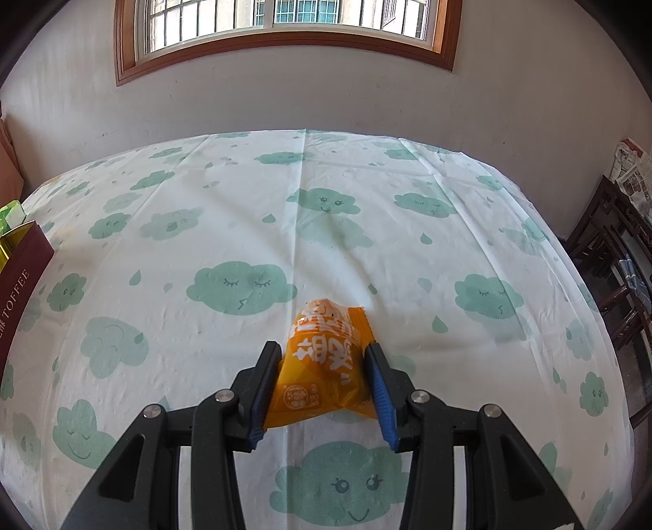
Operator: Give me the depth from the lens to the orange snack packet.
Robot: About 9.1 cm.
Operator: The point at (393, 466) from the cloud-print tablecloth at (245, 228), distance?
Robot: Roughly 19.1 cm in a straight line.
